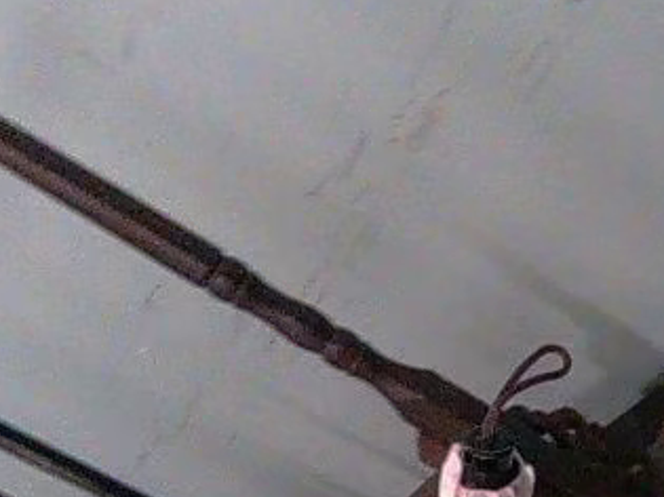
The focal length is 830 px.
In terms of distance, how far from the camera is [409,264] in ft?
1.24

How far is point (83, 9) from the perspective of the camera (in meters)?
0.34

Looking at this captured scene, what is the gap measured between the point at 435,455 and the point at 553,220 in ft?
0.43

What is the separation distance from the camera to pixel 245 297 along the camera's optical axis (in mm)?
251

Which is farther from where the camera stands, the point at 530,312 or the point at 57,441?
the point at 57,441

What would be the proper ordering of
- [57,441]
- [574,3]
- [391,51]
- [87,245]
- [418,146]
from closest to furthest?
[574,3] < [391,51] < [418,146] < [87,245] < [57,441]

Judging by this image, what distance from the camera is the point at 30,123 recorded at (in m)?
0.38

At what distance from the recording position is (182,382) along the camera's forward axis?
0.46 meters

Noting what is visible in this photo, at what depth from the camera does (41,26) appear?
1.134 feet

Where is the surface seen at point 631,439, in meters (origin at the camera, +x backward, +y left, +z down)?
(-0.376, -0.142, 0.091)

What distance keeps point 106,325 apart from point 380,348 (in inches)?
5.61

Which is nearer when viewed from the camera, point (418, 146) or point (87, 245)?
point (418, 146)

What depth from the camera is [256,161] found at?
36.3cm

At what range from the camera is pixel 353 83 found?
0.33 metres

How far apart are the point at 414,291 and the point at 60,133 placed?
0.17m

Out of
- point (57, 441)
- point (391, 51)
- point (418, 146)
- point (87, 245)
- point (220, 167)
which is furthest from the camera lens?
point (57, 441)

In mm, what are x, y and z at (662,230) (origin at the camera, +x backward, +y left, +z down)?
(-339, -140, -8)

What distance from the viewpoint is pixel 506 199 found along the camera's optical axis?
1.139 feet

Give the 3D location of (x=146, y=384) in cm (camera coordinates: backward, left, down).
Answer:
(-46.3, 10.0, 7.5)

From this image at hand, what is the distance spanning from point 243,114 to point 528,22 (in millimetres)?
120

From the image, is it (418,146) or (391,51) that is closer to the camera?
(391,51)

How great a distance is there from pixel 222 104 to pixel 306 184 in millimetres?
48
